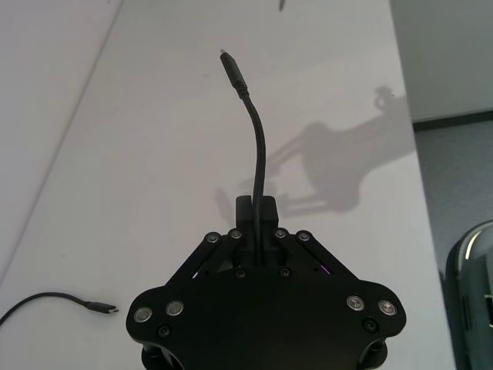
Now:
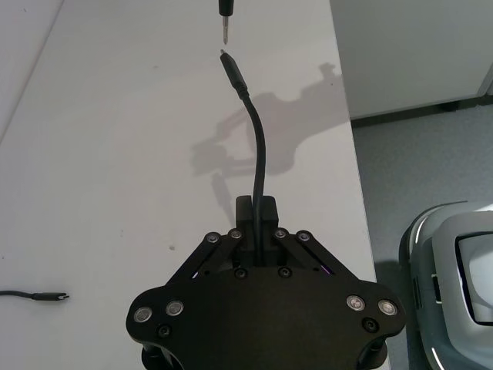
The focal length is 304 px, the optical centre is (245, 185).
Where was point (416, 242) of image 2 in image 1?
[466, 258]
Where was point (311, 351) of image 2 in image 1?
on the gripper
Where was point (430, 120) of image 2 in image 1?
[486, 125]
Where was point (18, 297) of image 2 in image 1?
[72, 304]
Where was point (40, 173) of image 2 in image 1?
[92, 180]
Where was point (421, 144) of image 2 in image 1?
[475, 151]
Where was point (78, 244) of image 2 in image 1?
[127, 255]
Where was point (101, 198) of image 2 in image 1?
[149, 209]
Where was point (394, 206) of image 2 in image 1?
[442, 217]
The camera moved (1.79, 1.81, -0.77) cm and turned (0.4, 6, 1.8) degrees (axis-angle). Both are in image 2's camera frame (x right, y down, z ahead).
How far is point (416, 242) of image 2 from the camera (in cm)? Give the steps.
In image 1: (466, 258)
Lens distortion: small
Without the rotation = (466, 258) rotated by (-0.4, -6, -1.8) degrees = (423, 249)
Disparity in x = 423 − 416 = 7 px, too small to triangulate
Estimated depth ≈ 83.5 cm
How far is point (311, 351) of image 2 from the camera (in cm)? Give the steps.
In image 1: it moves with the camera, so can't triangulate
Estimated depth ≈ 9.4 cm
